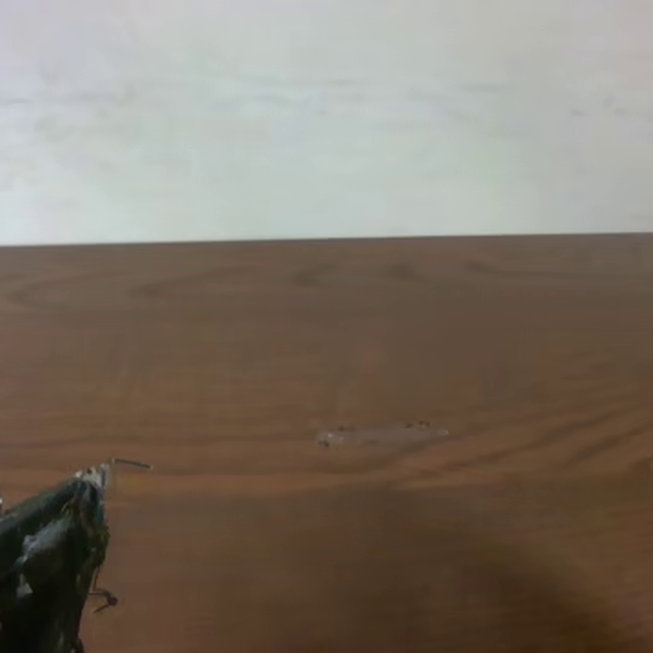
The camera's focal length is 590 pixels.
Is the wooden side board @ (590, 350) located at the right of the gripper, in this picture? yep
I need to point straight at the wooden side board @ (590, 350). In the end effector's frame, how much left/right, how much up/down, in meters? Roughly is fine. right: 0.16 m, then down: 0.14 m
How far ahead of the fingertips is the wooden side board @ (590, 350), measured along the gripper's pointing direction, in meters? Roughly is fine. 0.34 m
